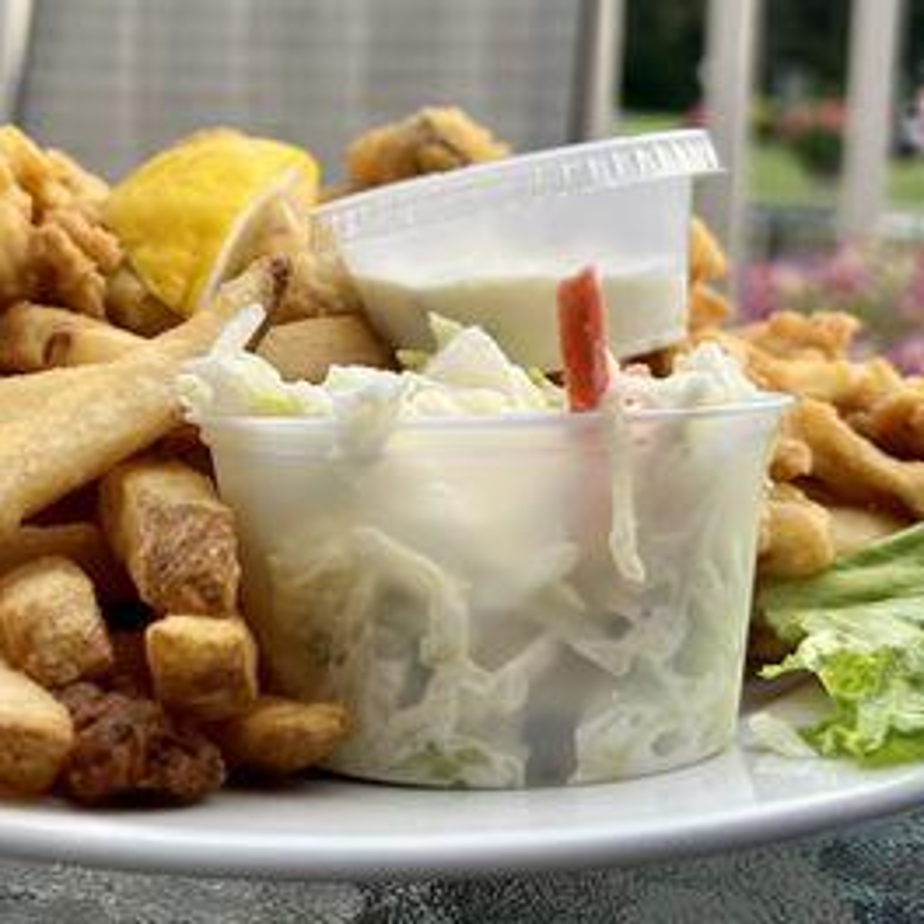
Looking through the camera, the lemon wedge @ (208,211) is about 21 in away.
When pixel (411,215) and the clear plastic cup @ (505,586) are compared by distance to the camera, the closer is the clear plastic cup @ (505,586).
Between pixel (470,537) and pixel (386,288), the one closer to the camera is pixel (470,537).
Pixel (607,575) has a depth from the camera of 17 in.
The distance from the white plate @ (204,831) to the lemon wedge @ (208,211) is 6 in.
